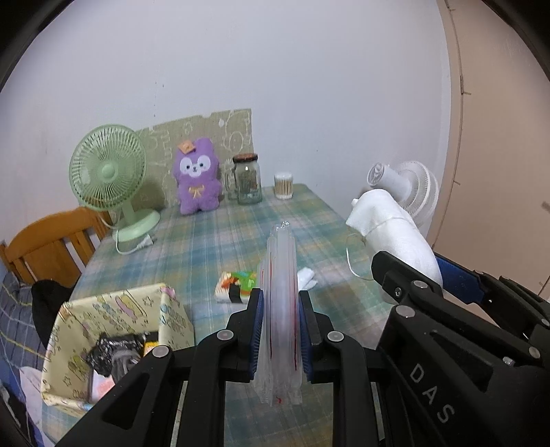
What's the camera's distance to the spot at pixel (x=162, y=289) (cm)?
Answer: 21.6
how far away is the spot at pixel (x=133, y=218) from the camera in this shot
Answer in cm.
Answer: 52.9
Need depth of the spot at pixel (x=275, y=155) from the camera. Answer in cm.
Answer: 67.5
